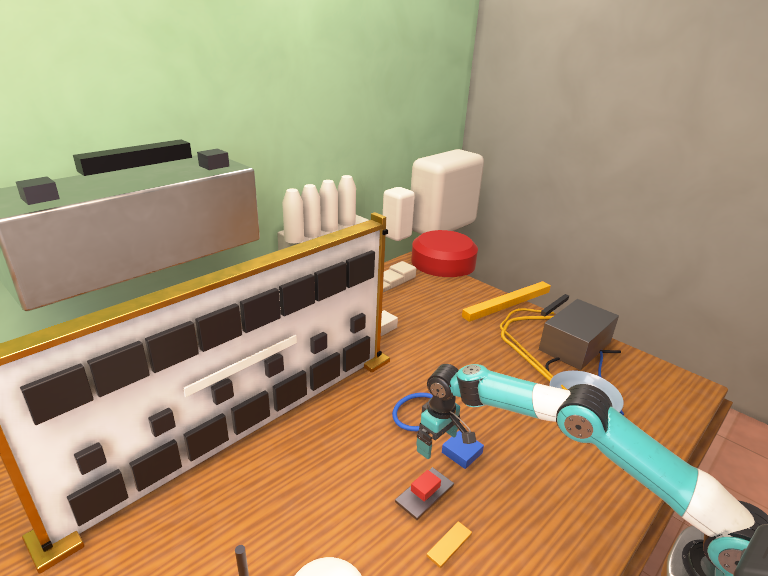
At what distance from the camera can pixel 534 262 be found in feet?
11.517

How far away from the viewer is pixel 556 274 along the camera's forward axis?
11.227 feet

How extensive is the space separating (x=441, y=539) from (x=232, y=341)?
0.748 m

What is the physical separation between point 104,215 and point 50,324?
73.3 centimetres

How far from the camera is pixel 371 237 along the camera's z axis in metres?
1.655

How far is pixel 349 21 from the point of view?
99.77 inches

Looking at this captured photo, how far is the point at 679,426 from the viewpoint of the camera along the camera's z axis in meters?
1.695

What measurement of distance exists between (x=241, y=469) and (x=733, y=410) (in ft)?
9.184

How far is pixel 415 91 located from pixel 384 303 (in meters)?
1.468

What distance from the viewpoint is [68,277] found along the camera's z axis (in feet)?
5.209

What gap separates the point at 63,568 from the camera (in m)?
1.192

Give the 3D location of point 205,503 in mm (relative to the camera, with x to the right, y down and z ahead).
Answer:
(-475, 574, 1360)

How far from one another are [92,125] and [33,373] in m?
1.197

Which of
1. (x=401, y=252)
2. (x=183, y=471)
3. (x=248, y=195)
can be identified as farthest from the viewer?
(x=401, y=252)

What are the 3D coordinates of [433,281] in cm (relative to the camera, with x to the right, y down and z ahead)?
(24.3, -3.2, 251.2)

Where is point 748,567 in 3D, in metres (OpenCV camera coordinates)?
(0.445, 0.341, 0.624)

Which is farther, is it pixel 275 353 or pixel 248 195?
pixel 248 195

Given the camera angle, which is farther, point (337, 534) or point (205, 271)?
point (205, 271)

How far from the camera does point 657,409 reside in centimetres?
176.4

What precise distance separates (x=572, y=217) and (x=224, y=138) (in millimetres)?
2125

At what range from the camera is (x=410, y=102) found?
306.4 cm

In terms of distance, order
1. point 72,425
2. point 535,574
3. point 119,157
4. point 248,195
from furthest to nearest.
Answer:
point 248,195, point 119,157, point 535,574, point 72,425

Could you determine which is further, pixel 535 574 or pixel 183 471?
pixel 183 471
